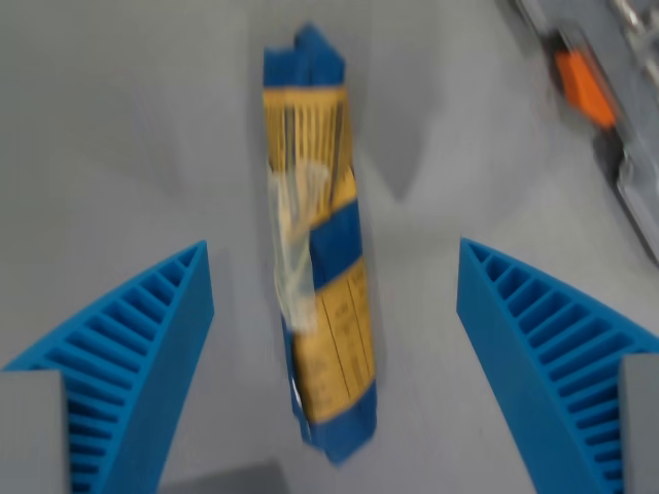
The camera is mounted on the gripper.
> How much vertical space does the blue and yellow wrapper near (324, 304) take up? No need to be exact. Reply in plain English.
It's 4 cm tall.
